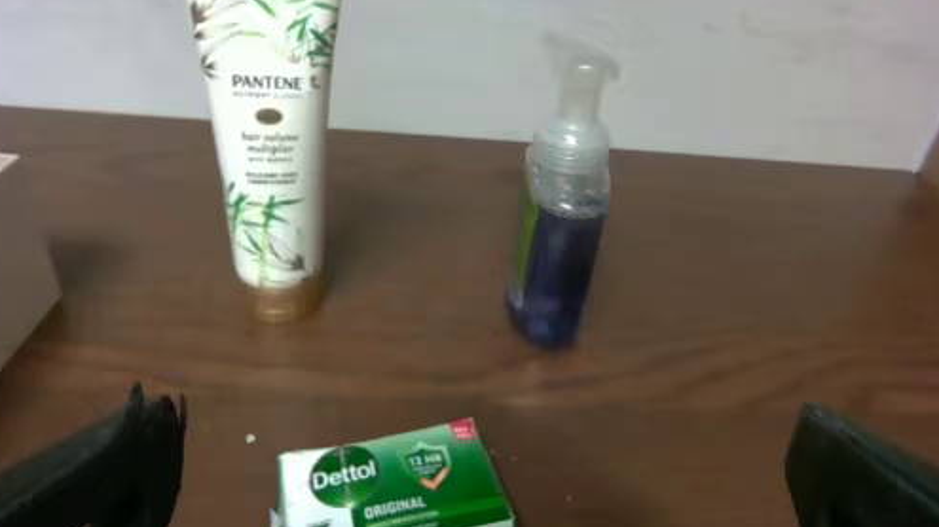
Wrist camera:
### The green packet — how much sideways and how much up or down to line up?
Shift 0.034 m left and 0.121 m down.

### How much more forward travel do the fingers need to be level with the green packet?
Close to 0.096 m.

